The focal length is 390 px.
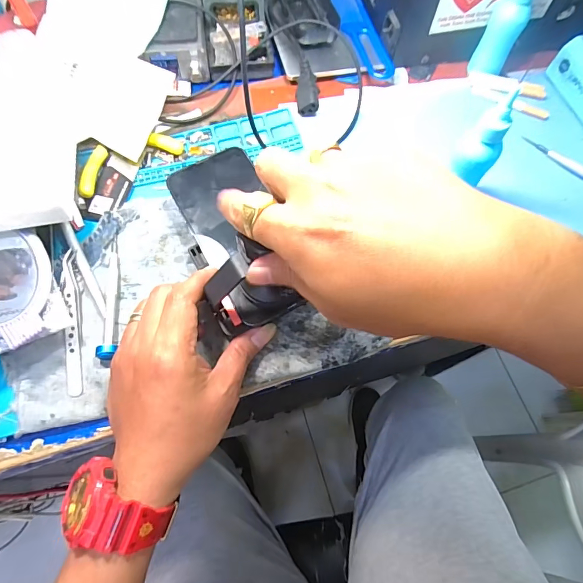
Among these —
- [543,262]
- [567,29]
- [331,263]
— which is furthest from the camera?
[567,29]

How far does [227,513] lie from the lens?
49.0 centimetres

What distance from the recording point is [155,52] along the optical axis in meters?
0.394

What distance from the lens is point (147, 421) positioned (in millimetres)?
249

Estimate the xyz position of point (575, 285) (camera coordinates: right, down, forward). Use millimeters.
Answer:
(104, -2, 143)

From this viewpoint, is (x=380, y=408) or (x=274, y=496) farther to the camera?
(x=274, y=496)

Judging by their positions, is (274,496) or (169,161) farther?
(274,496)

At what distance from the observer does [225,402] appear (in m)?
0.271

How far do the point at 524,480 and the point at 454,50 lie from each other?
1053mm

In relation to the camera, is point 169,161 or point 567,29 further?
point 567,29

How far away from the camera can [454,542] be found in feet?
1.453

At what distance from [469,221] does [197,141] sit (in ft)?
1.022

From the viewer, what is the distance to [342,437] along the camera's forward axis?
1052mm

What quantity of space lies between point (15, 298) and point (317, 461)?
0.894m

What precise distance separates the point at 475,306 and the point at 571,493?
2.407 ft

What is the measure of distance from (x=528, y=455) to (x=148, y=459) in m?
0.860

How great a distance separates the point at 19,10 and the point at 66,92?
0.085m

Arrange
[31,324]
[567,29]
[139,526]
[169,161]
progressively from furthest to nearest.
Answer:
[567,29], [169,161], [31,324], [139,526]

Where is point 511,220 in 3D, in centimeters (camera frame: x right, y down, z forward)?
(8.7, -2.8, 15.4)

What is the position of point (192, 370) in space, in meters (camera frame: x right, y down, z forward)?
(-0.065, 0.052, 0.255)

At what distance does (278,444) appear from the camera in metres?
1.039

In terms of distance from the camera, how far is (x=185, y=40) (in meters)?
0.398

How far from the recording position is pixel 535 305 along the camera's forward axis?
0.142m
